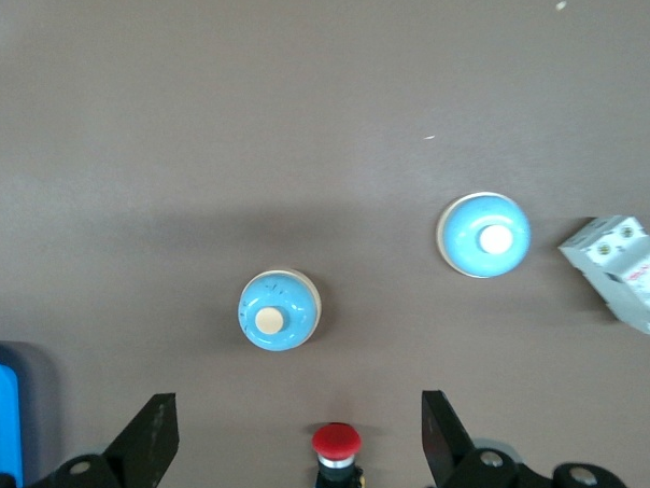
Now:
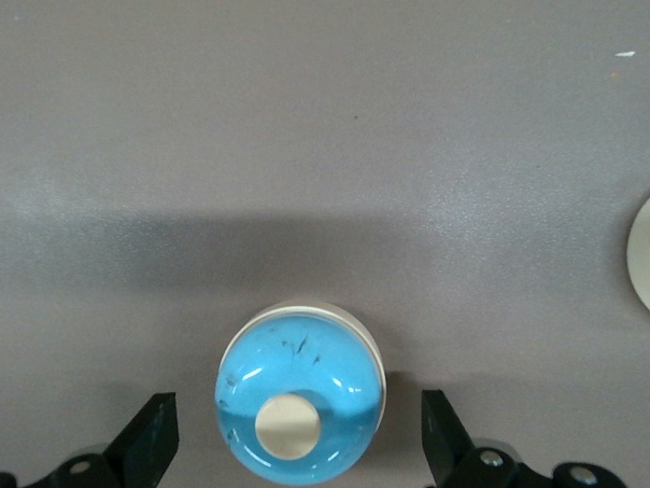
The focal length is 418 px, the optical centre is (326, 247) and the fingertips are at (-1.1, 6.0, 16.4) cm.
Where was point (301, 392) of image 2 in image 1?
[275, 306]
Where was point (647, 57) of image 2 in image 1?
[440, 139]
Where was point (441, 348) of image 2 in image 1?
[348, 288]
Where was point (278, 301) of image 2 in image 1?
[263, 266]
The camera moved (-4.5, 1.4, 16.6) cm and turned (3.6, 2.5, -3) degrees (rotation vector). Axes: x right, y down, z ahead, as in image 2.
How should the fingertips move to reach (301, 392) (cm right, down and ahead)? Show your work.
Match in image 1: (275, 306)
Lens distortion: small
Corrected for the turn = (275, 306) rotated by (-3.6, -2.5, 3) degrees = (252, 330)
Disparity in y = 330 - 392 = -62 px
Pixels from centre = 330 - 247 = 83 px
Depth = (focal length × move down - pixels from centre × move ahead) / disparity = (418 × 1.4 - 83 × 16.6) / (-62) = (585.2 - 1377.8) / (-62) = -792.6 / (-62) = 12.8 cm
Right of the camera = (x - centre x) × depth / focal length = (301 - 326) × 12.8 / 418 = -0.8 cm
Down from the camera = (y - centre y) × depth / focal length = (392 - 247) × 12.8 / 418 = 4.4 cm
Offset = (right, down, depth) - fingertips = (-0.8, 4.4, 12.8) - (-1.1, 6.0, 16.4) = (0.3, -1.6, -3.6) cm
Between the fingers? no
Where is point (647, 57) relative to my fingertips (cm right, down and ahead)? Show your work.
Match in image 1: (440, 139)
Lens distortion: small
Corrected for the turn = (440, 139) rotated by (-3.6, -2.5, 3) degrees = (424, 173)
Disparity in x = 424 - 647 = -223 px
Pixels from centre = 424 - 326 = 98 px
Depth = (focal length × move right - pixels from centre × move ahead) / disparity = (418 × (-4.5) - 98 × 16.6) / (-223) = (-1881 - 1626.8) / (-223) = -3507.8 / (-223) = 15.7 cm
Right of the camera ≈ 12.2 cm
Down from the camera ≈ -7.2 cm
Offset = (right, down, depth) - fingertips = (12.2, -7.2, 15.7) - (-1.1, 6.0, 16.4) = (13.3, -13.2, -0.7) cm
Between the fingers? no
